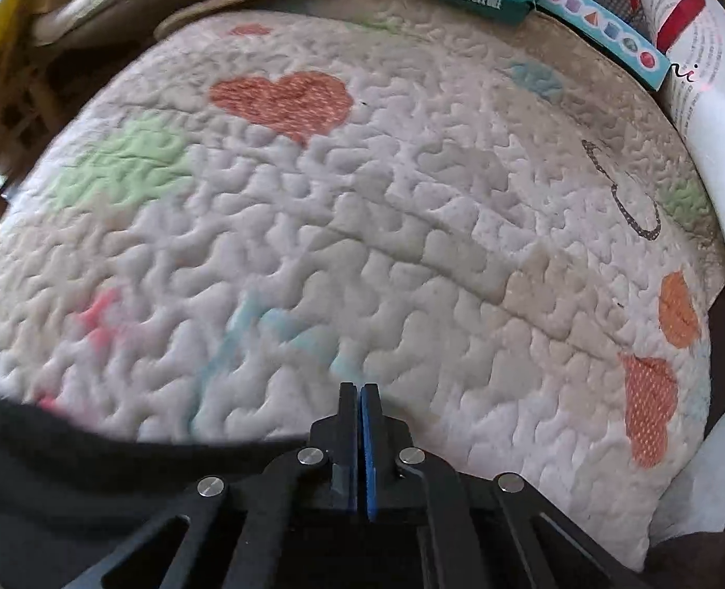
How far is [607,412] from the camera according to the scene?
140 millimetres

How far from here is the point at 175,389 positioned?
0.366ft

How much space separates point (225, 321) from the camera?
12.6 cm

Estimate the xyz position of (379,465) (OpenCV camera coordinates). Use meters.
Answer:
(0.005, 0.044, 0.073)

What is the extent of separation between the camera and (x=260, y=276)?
13.5 cm

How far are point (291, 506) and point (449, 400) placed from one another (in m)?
0.093

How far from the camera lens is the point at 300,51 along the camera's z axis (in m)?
0.192

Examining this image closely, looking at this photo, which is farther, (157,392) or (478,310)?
(478,310)

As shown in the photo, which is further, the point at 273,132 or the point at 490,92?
the point at 490,92

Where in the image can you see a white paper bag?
(710, 123)

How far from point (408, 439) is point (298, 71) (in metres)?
0.230

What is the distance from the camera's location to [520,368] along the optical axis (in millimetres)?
143

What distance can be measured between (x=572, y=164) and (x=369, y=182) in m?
0.179

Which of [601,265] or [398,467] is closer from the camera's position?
[398,467]

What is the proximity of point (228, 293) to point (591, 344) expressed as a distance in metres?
0.196

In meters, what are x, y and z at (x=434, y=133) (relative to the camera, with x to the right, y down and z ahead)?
(0.046, -0.102, 0.181)

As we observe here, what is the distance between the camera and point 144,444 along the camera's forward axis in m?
0.099

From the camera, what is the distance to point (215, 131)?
15.2cm
